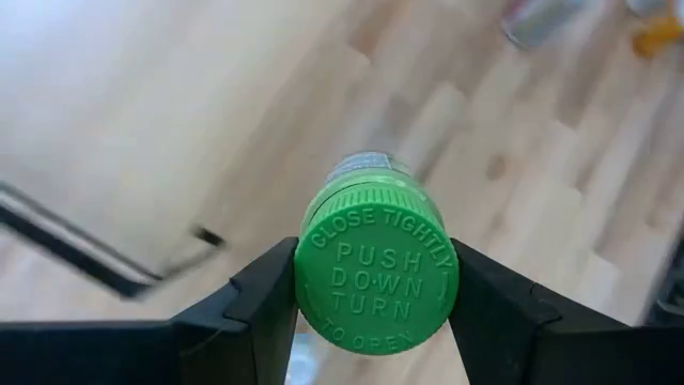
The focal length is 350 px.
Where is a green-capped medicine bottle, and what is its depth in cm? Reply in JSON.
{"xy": [376, 280], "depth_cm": 9.4}
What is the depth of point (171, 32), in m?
0.38
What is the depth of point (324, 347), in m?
0.37
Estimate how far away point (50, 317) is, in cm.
33.7
